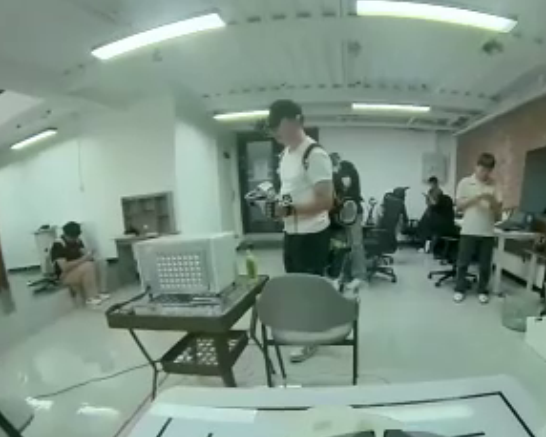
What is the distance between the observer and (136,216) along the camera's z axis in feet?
16.228

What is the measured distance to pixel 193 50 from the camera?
365.4cm

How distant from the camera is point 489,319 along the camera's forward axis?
6.877ft

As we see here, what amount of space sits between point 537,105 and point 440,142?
2379mm

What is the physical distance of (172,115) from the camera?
15.609 feet

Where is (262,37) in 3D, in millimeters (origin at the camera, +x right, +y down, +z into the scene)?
(-226, -2104, 3387)

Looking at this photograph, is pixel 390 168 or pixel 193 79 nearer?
pixel 193 79

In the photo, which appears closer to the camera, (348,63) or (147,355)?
(147,355)

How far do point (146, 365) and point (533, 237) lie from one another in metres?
4.071

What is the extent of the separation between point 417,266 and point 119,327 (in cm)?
428.3

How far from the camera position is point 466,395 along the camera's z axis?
1.024 feet

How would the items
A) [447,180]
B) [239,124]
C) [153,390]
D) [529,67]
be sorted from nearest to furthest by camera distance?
[153,390]
[529,67]
[447,180]
[239,124]

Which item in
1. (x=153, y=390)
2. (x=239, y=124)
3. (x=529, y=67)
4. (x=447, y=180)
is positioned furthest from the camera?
(x=239, y=124)

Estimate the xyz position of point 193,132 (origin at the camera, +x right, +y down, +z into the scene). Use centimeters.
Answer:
(-136.2, -146.1, 525.4)

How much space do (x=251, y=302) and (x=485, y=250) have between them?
2727 millimetres

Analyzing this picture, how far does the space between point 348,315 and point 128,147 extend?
482.5 centimetres

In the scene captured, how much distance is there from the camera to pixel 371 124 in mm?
5537

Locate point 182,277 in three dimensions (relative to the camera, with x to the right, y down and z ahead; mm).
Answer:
(-448, 272, 1451)

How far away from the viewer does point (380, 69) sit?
408.3 cm

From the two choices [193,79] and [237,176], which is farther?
[237,176]

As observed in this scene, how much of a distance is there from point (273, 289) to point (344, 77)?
4290 mm

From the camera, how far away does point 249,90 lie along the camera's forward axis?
5.193 metres

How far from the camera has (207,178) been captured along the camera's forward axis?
5611mm
